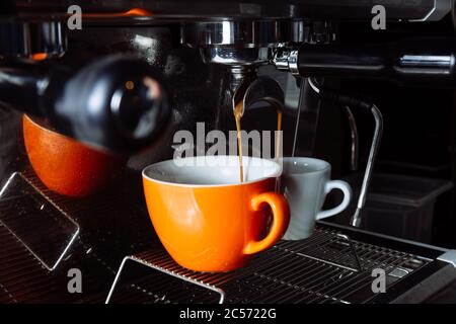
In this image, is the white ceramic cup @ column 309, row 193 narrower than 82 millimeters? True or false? True.
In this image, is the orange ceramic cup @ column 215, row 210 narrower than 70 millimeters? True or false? False.
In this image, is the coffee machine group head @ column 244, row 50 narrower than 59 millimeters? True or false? False.
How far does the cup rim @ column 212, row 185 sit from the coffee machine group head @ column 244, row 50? 105 millimeters.
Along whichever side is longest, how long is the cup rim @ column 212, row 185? 107 millimeters.
